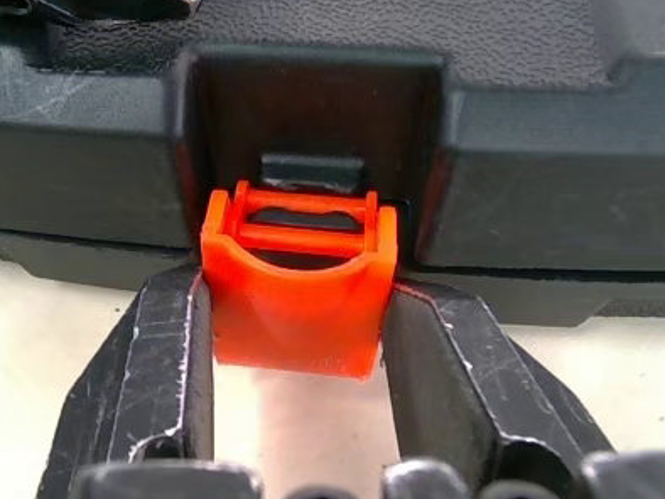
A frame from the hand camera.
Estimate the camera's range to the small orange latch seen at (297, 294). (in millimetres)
~89 millimetres
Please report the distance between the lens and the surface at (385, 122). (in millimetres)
~99 millimetres
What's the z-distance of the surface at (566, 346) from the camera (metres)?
~0.134 metres
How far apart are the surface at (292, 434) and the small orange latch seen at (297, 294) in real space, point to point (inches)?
~1.7 inches
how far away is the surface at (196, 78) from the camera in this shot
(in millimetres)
~93 millimetres
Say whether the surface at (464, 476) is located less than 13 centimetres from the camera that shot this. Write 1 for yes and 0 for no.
1
